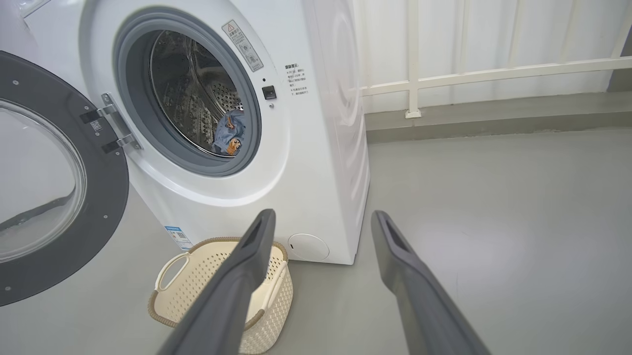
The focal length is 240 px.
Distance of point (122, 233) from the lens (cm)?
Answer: 99.3 cm
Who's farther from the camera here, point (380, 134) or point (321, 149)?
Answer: point (380, 134)
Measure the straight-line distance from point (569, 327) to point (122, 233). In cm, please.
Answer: 139.1 cm
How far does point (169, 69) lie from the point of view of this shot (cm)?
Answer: 60.6 cm
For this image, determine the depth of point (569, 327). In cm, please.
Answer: 40.8 cm
